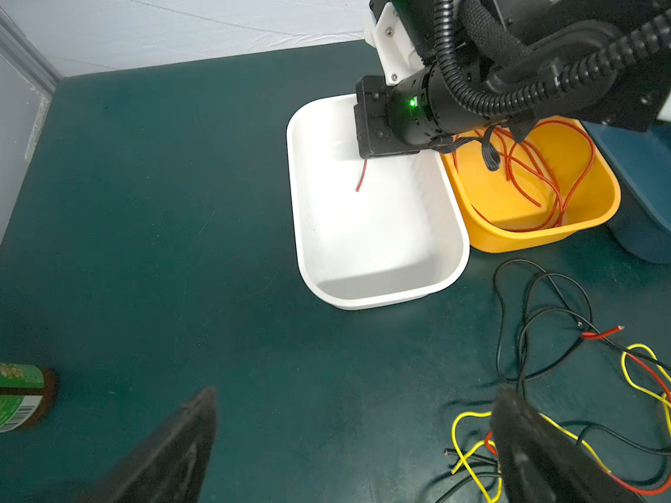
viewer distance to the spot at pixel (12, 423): 28 centimetres
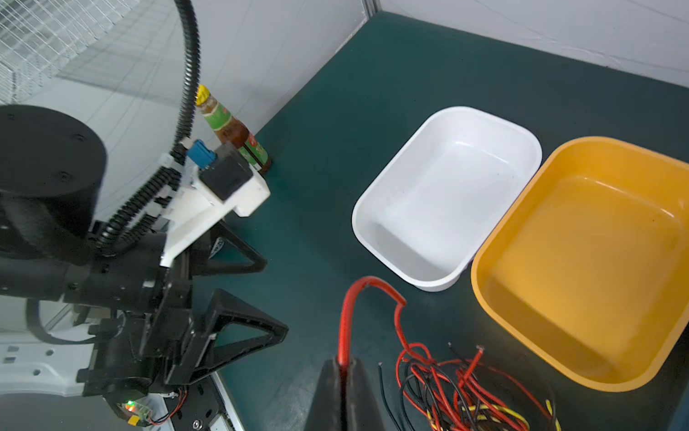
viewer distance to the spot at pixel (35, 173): 15 centimetres
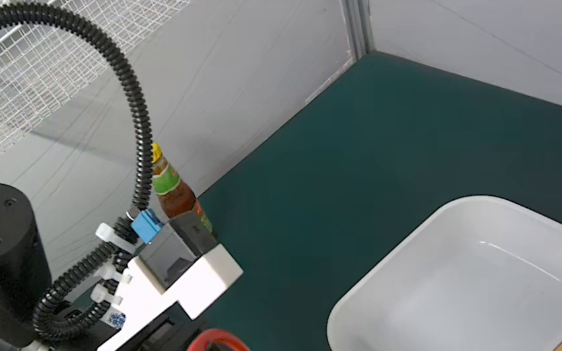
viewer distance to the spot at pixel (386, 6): 87 centimetres
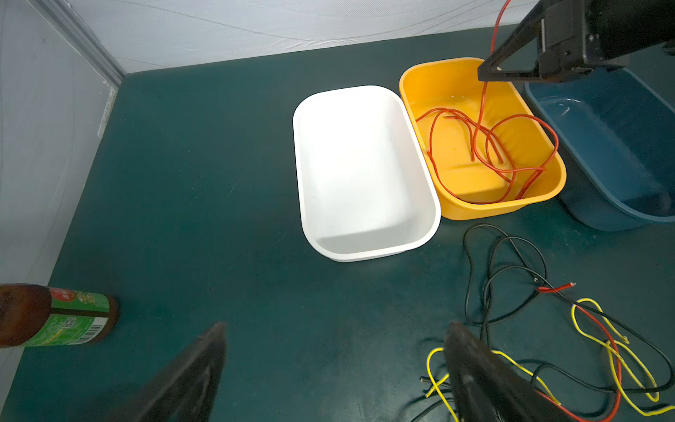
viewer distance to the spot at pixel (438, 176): 36 centimetres
